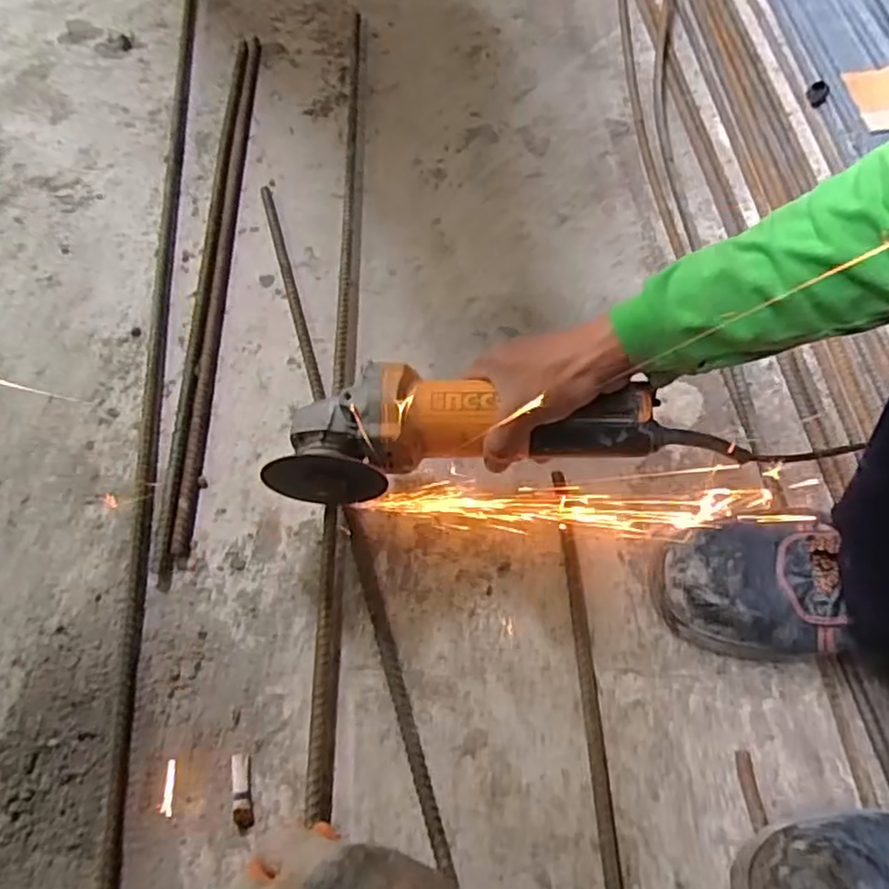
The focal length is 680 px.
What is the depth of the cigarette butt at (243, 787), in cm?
44.4
